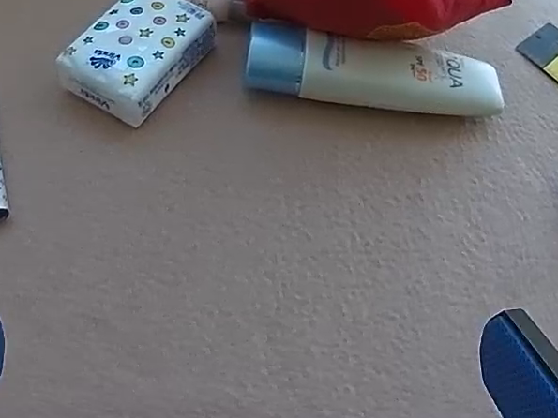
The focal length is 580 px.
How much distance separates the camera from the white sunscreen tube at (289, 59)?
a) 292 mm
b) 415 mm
a) 292 mm

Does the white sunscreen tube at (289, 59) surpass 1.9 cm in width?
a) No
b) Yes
b) Yes

